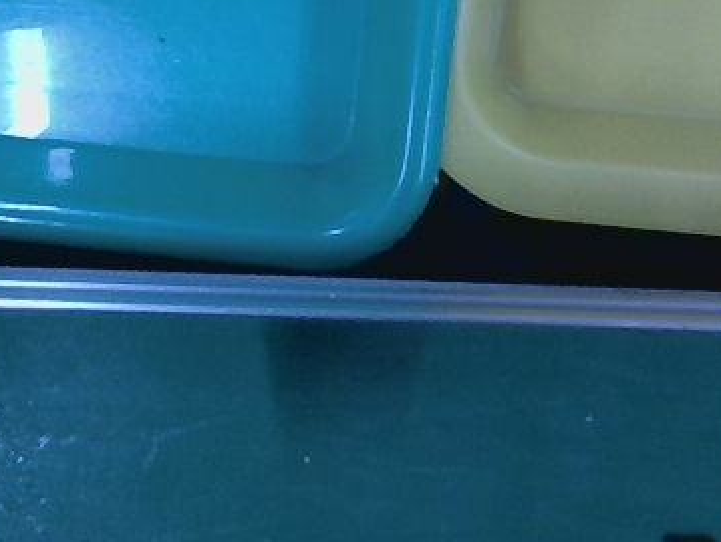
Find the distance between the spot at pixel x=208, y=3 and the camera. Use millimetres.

228 mm, roughly.

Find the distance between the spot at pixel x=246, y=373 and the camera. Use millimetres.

185 mm, roughly.

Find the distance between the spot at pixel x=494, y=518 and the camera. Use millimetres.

192 mm, roughly.

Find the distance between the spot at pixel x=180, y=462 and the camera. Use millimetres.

191 mm, roughly.

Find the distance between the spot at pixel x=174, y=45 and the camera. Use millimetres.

231 mm, roughly.

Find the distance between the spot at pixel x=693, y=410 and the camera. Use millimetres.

185 mm, roughly.

